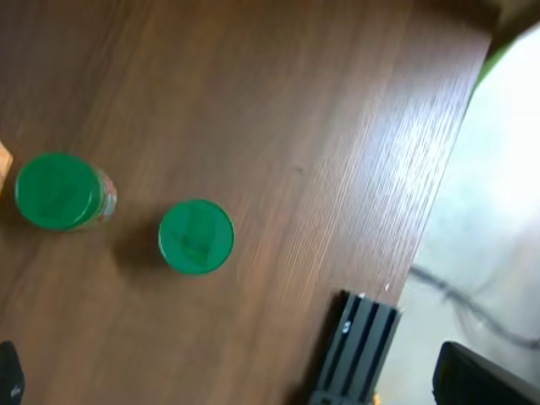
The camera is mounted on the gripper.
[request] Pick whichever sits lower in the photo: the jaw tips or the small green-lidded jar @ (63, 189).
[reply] the jaw tips
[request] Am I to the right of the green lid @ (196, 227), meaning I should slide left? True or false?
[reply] true
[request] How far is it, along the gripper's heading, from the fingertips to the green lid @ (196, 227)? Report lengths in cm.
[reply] 23.4 cm
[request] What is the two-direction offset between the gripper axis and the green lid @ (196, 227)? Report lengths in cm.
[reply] left by 3.3 cm, down by 7.7 cm
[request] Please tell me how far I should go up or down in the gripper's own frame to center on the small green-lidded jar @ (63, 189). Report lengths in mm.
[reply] down by 47 mm
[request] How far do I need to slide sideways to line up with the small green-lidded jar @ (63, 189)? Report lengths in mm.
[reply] left by 146 mm
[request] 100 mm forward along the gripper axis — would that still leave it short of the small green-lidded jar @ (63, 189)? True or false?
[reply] true
